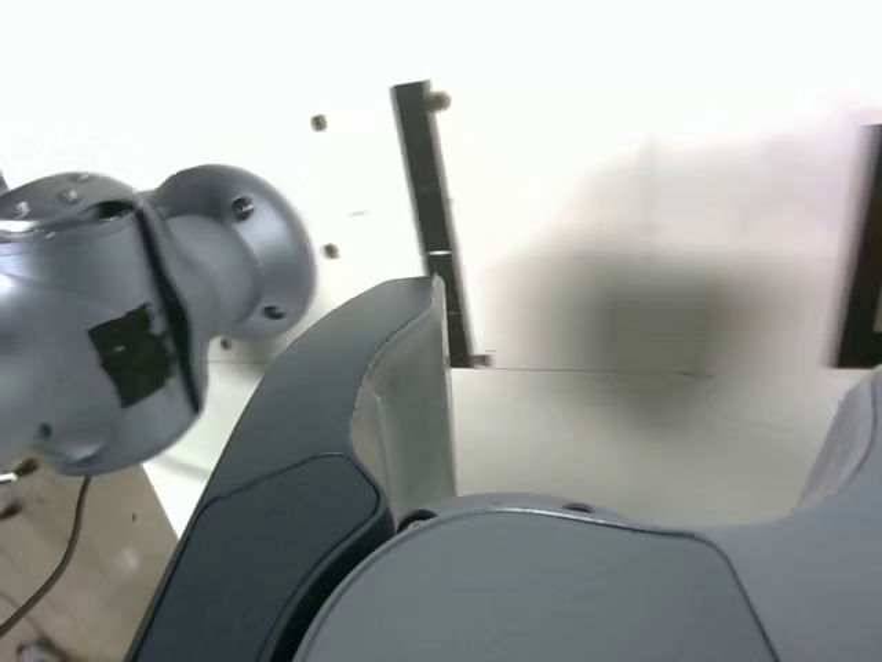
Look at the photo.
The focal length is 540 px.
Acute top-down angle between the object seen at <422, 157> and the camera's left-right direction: 80°
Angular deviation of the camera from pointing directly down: 32°
